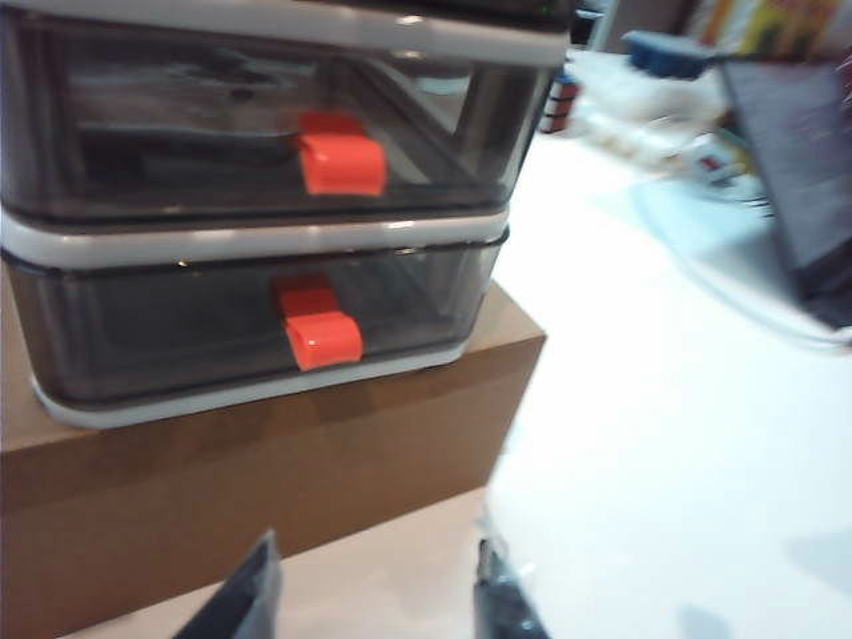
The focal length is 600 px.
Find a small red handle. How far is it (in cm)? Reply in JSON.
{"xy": [321, 340], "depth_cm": 15.4}
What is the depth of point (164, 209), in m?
0.133
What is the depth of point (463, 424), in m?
0.246
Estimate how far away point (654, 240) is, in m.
0.549
